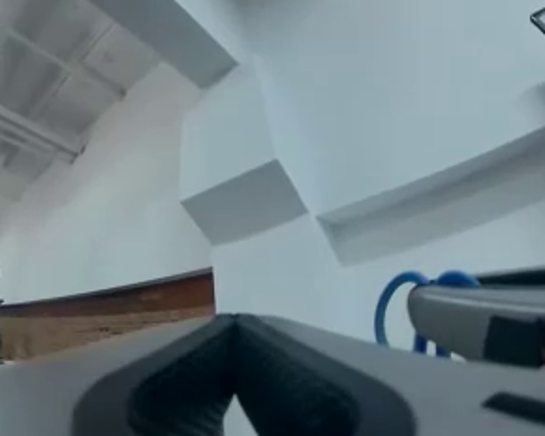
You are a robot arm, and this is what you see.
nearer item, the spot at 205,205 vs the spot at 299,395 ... The spot at 299,395
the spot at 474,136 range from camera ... 69.9 centimeters
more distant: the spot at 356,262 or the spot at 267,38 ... The spot at 267,38
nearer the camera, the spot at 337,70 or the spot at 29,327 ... The spot at 337,70
